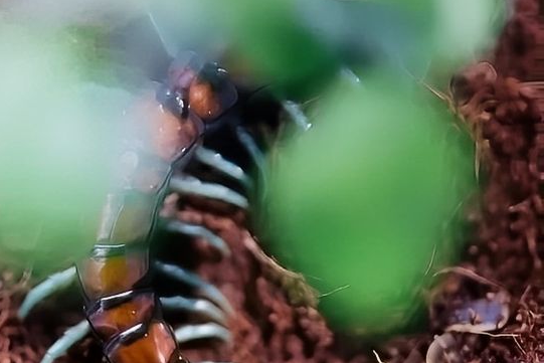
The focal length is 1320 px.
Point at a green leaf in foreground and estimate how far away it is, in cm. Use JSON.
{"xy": [370, 199], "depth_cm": 19.5}
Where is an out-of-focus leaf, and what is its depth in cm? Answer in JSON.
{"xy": [23, 141], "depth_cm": 19.4}
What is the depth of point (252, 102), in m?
0.203
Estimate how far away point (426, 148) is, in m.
0.196
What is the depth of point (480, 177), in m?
0.199
